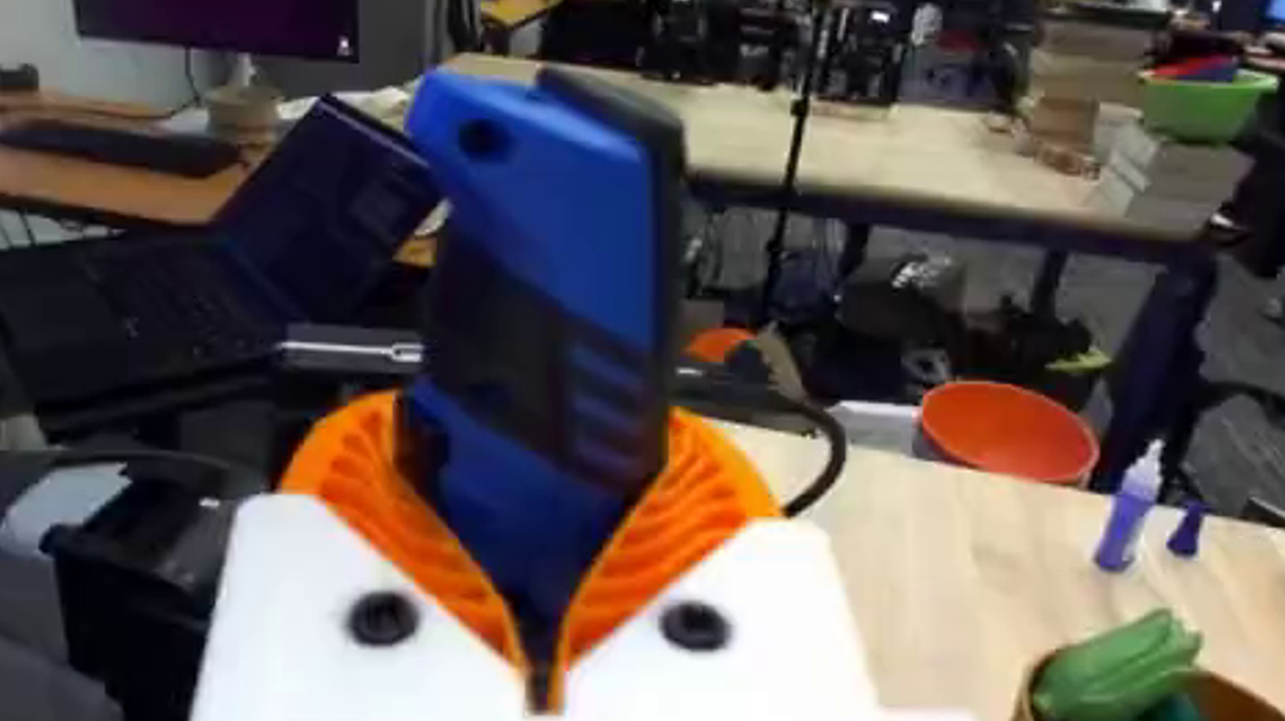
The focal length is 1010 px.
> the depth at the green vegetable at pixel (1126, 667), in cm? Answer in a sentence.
The green vegetable at pixel (1126, 667) lies at roughly 48.6 cm from the camera.
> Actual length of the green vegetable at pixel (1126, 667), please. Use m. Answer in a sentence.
The longest visible dimension of the green vegetable at pixel (1126, 667) is 0.085 m.
